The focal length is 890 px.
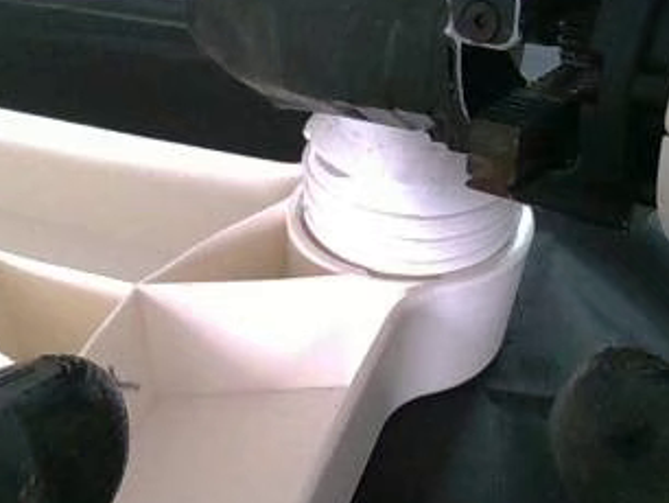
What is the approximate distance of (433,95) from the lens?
12.9 centimetres

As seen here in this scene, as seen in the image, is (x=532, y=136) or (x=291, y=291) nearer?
(x=532, y=136)

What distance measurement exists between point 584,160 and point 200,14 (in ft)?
0.262

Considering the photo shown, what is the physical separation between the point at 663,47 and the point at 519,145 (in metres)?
0.021

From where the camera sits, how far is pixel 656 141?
0.119 m

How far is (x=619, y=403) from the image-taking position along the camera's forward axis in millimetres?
89

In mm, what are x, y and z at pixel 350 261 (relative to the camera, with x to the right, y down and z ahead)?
(3, 2, 187)

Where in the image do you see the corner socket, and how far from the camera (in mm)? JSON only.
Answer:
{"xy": [414, 265], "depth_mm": 187}

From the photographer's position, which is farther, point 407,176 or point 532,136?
point 407,176

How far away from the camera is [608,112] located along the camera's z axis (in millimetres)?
119

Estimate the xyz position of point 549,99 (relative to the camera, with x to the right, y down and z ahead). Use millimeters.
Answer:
(29, -20, 124)

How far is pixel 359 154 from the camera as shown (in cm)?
17.0

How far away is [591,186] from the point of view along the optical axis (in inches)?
4.96

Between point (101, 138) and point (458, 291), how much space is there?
0.098 meters

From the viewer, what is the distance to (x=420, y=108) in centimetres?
13.2

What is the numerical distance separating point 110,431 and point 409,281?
10.5 cm

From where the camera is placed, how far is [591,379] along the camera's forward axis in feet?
0.315
